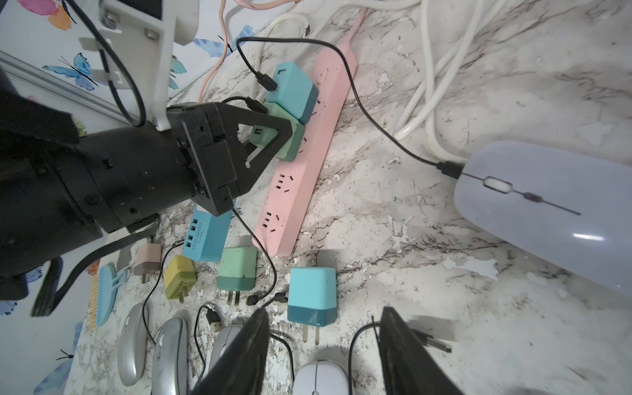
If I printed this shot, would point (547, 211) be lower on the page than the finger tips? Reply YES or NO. NO.
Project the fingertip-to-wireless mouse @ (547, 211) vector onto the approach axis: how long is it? Around 49 mm forward.
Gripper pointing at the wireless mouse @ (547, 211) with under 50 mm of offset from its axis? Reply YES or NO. NO
